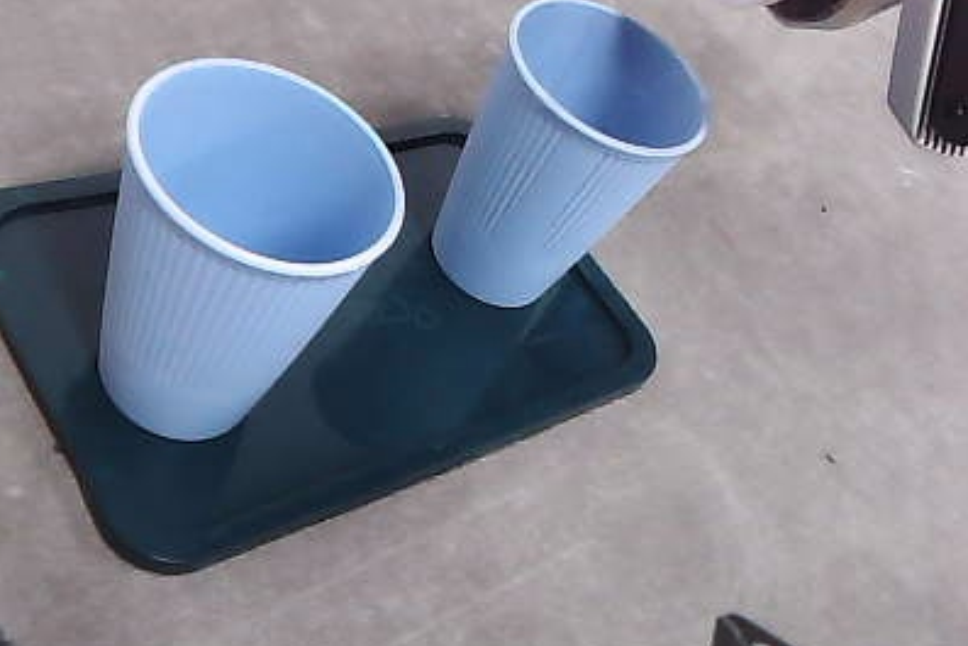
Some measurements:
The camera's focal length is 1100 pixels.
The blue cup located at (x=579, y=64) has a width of 7.0 centimeters.
